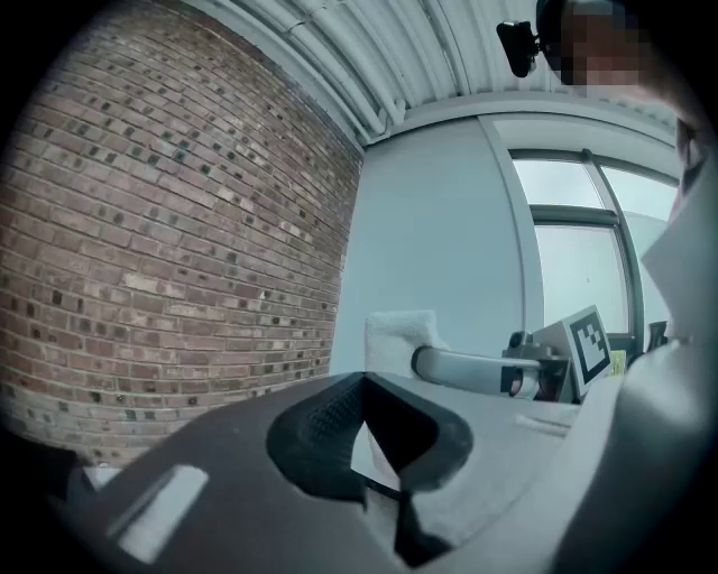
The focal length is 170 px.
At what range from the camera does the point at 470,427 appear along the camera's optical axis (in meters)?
0.04

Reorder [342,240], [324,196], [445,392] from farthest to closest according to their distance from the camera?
[342,240]
[324,196]
[445,392]

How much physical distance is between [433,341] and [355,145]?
5.741 ft

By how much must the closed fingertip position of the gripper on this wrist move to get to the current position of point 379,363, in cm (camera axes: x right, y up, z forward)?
(0.7, -0.9, 2.3)

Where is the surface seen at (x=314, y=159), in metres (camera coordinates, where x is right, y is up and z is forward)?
(-0.297, 0.825, 0.902)

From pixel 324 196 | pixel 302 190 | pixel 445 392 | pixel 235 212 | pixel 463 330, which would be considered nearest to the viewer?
pixel 445 392

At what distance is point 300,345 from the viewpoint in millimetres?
888

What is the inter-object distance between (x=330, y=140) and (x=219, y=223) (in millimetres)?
1015

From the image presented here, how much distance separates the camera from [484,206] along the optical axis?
79.2cm

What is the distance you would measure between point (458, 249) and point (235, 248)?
107.2cm

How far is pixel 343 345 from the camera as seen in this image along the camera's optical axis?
107.0 centimetres

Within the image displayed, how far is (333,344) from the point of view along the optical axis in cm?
110.9

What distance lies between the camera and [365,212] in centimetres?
121.2

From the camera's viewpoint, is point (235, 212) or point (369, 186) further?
point (369, 186)

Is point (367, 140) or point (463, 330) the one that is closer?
point (463, 330)

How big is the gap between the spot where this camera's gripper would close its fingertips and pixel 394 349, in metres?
0.03

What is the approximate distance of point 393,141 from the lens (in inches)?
49.08

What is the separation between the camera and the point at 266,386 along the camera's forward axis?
27.63 inches

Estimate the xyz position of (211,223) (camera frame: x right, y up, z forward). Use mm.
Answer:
(-577, 253, 501)

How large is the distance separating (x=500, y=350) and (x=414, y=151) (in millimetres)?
1488

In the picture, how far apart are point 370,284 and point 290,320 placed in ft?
1.72

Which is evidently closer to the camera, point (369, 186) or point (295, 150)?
point (295, 150)

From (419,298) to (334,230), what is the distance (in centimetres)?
69.9

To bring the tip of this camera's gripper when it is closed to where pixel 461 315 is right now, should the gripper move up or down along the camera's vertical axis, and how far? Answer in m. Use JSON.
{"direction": "down", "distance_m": 0.079}

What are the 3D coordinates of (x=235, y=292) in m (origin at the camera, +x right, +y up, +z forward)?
(-0.519, -0.012, 0.602)

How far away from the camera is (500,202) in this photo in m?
0.74

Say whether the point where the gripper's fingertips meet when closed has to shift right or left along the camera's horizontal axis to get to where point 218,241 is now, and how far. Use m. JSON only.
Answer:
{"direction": "left", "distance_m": 0.567}
